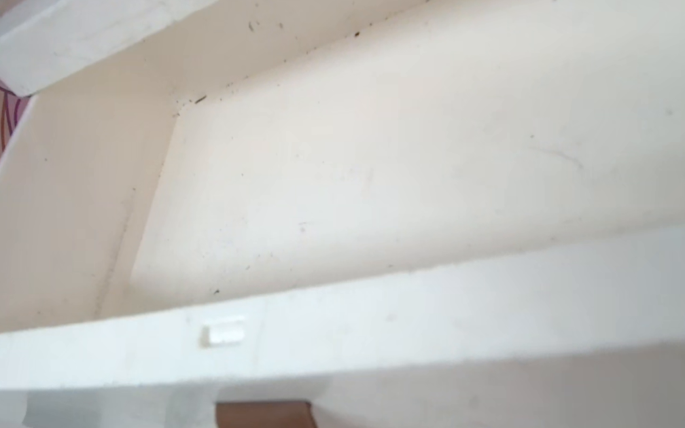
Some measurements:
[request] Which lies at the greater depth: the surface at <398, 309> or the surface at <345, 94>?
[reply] The surface at <345, 94>, by depth.
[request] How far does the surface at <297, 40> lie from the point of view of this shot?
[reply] It's roughly 0.203 meters from the lens.
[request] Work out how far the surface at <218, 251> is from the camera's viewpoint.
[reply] Its depth is about 0.177 meters.
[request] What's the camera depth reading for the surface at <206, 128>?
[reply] 0.216 meters.
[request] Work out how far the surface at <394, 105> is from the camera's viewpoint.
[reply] Close to 0.168 meters.
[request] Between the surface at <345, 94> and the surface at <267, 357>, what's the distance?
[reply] ~0.126 meters
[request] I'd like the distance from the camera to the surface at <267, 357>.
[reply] Its depth is about 0.075 meters.
